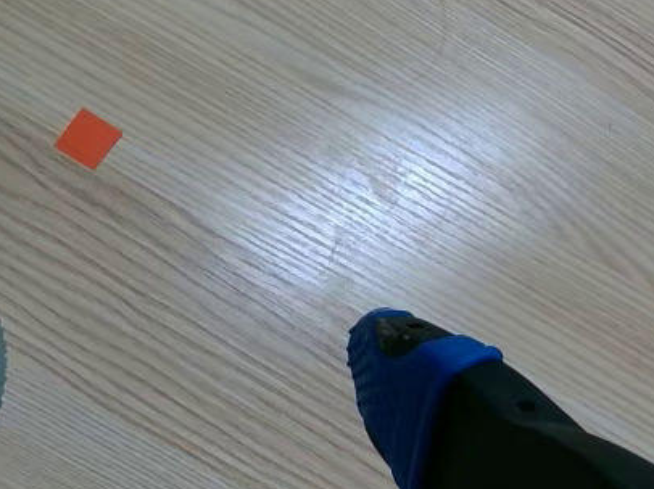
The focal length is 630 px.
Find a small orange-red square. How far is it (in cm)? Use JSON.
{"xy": [87, 140], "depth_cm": 25.4}
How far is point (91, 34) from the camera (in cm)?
26.2
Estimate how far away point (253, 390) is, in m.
0.25
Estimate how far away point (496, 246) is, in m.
0.27
